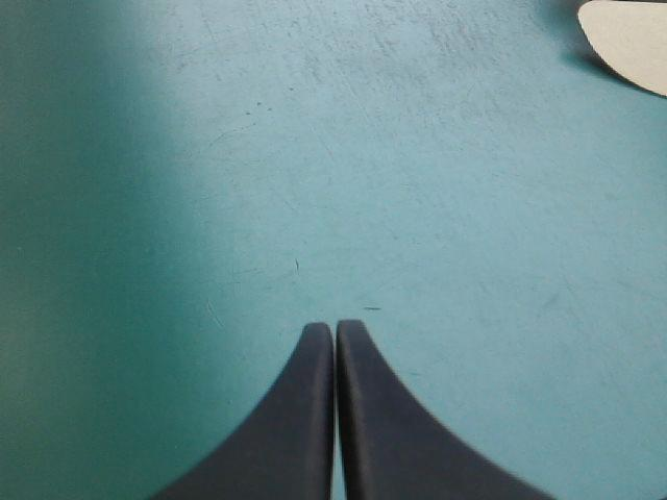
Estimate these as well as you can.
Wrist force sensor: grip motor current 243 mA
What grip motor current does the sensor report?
243 mA
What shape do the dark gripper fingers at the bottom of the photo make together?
Together they form a roughly triangular shape that narrows towards the top, with a thin gap down the middle.
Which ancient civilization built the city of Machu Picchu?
The Inca built Machu Picchu.
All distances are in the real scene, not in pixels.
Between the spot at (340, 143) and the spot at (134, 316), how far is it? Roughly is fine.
179 mm.
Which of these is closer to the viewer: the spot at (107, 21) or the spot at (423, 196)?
The spot at (423, 196).
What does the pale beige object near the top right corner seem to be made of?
It looks like wood or cardboard, though it is hard to be certain.
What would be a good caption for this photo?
A dark gripper hovers over a scuffed teal surface with a pale object in the far corner.
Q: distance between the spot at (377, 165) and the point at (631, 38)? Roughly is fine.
280 mm.
